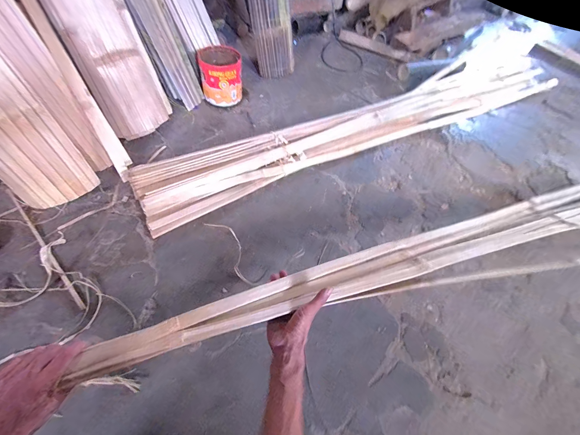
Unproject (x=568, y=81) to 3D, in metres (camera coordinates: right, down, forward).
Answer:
(1.516, -0.740, 1.443)

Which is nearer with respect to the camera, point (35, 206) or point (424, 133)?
point (35, 206)

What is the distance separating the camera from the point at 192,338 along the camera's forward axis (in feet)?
1.399

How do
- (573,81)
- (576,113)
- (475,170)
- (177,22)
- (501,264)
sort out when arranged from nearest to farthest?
(501,264) → (177,22) → (475,170) → (576,113) → (573,81)

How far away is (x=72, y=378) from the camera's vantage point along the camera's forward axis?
37.1 centimetres

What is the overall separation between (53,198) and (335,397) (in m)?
0.820

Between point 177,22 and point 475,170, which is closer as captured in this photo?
point 177,22

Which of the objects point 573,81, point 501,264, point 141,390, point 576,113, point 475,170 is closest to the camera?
point 141,390

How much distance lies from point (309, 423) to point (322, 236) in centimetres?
42.2

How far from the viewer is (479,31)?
1.540 metres

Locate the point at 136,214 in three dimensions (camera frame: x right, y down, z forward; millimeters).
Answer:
(-435, -9, 728)

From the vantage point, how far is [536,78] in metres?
1.355

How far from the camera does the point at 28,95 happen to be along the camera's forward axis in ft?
1.785

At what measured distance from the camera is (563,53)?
1.574 metres

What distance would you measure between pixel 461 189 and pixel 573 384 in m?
0.568

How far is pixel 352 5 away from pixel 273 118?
90.7 cm

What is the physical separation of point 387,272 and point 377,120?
0.653 meters

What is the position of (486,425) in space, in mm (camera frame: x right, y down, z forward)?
(405, 429, 554)

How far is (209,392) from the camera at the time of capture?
53.2cm

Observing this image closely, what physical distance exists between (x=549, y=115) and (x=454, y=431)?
1456 millimetres

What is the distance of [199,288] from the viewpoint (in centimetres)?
63.7

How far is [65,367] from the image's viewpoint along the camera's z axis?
371mm
